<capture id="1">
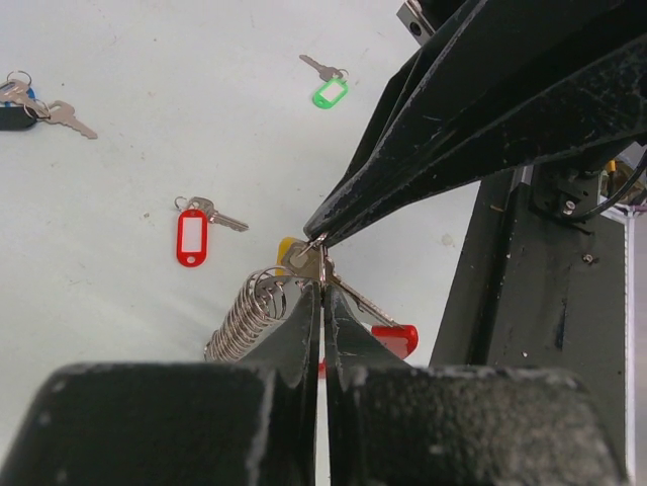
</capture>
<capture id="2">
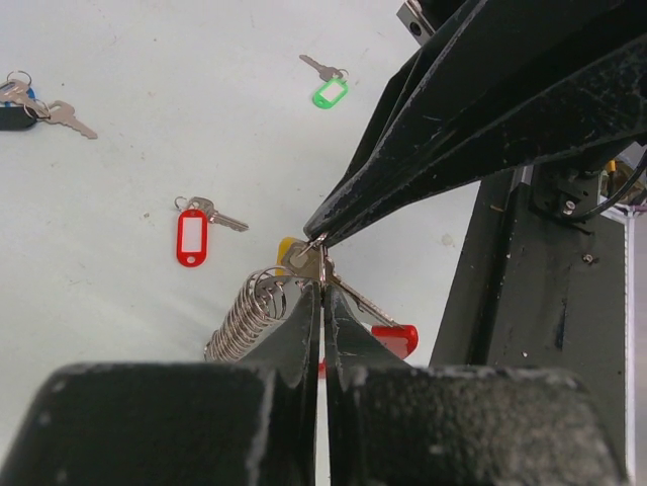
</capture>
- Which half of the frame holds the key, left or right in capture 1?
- left
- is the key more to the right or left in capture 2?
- left
